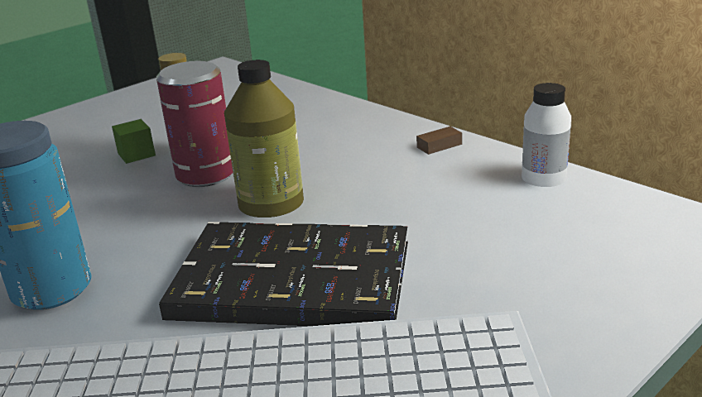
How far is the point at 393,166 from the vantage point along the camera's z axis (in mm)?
835

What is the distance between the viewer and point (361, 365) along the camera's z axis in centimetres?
53.0

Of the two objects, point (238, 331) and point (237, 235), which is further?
point (237, 235)

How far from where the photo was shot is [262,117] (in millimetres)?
705

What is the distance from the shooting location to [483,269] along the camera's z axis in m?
0.649

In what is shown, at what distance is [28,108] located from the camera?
3767 mm

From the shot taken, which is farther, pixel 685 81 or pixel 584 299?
pixel 685 81

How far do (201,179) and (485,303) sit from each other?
0.352 metres

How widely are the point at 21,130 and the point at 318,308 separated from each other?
27.2cm

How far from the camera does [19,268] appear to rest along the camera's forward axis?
2.004 ft

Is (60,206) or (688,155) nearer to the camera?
(60,206)

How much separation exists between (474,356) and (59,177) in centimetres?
35.2

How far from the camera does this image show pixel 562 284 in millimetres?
622

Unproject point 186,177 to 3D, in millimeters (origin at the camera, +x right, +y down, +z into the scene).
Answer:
(-176, -23, 814)

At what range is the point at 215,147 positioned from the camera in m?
0.803

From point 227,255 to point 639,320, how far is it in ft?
1.114

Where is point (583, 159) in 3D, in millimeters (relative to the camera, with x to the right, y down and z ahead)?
(366, -62, 1201)
